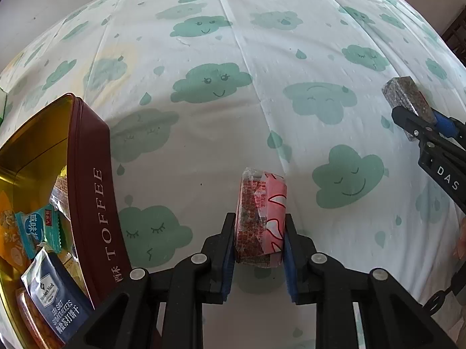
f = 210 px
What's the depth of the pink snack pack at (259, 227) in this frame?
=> That's 9.6 centimetres.
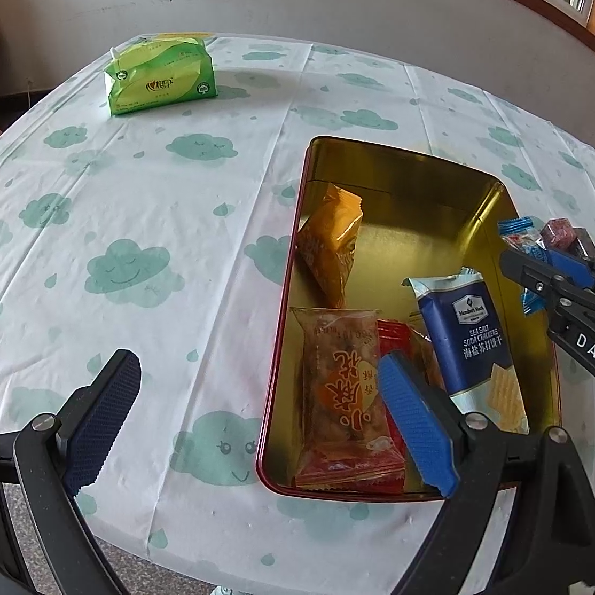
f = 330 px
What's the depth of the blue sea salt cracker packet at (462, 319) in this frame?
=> That's 15.8 centimetres.
